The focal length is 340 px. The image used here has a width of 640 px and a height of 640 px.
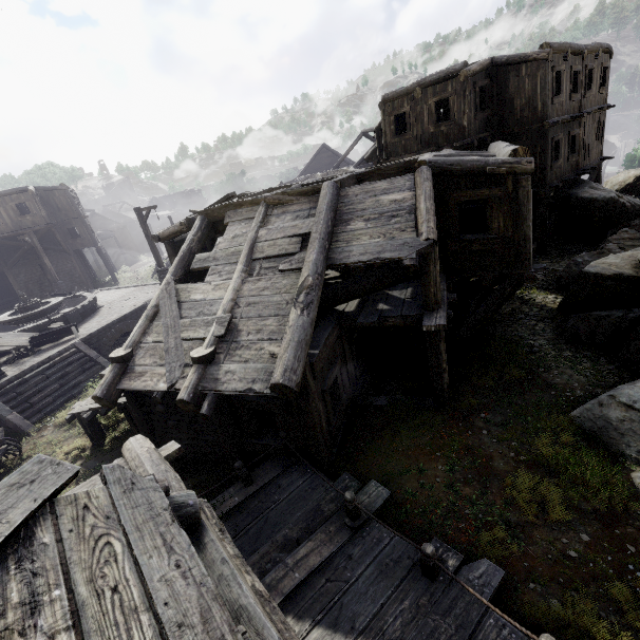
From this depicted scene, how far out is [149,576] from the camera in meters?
2.31

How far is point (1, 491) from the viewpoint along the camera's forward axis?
2479mm

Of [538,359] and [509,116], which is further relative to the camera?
[509,116]

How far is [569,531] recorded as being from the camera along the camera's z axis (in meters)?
5.64

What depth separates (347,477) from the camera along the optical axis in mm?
7195

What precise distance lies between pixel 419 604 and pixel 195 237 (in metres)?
10.3

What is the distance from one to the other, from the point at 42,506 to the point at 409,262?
6574 mm

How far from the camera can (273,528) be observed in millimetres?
6489

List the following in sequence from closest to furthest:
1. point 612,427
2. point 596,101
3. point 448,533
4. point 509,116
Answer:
point 448,533, point 612,427, point 509,116, point 596,101

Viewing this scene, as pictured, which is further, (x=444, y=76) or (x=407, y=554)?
(x=444, y=76)

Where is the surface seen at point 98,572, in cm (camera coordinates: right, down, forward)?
(-150, 171, 224)

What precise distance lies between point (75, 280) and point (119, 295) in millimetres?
14376

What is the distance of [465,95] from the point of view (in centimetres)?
1490

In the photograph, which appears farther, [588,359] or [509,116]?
[509,116]

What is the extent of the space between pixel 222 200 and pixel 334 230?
572 centimetres

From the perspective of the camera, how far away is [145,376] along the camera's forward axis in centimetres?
766

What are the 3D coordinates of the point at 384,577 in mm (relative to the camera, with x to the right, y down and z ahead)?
(1012, 4027, 5236)

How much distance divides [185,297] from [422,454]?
708 centimetres

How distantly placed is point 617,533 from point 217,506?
7.12 metres

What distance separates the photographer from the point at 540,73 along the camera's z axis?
14595mm

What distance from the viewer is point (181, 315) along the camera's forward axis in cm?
857

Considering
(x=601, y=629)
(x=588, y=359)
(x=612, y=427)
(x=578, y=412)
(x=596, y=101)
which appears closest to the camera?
(x=601, y=629)

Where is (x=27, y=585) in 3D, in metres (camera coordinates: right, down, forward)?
(-1.81, 1.64, 2.04)
